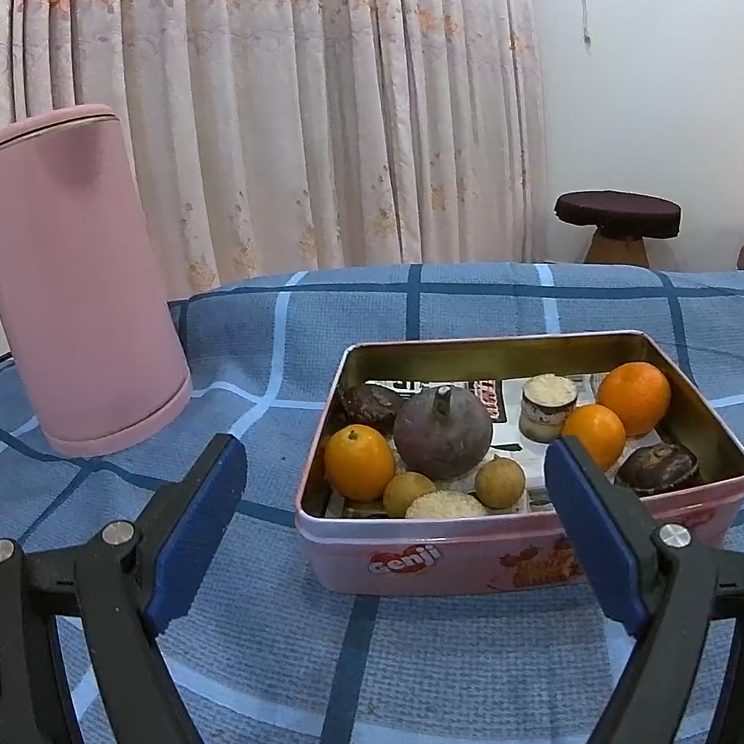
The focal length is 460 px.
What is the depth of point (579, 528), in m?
0.09
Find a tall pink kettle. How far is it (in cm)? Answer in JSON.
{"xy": [77, 284], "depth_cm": 23.2}
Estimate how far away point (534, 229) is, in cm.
241.3
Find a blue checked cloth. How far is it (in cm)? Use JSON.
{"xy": [462, 680], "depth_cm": 12.7}
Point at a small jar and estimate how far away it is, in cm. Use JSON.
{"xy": [550, 406], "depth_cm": 23.8}
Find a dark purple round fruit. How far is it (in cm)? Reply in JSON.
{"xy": [442, 433], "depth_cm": 21.3}
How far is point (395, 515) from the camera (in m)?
0.20
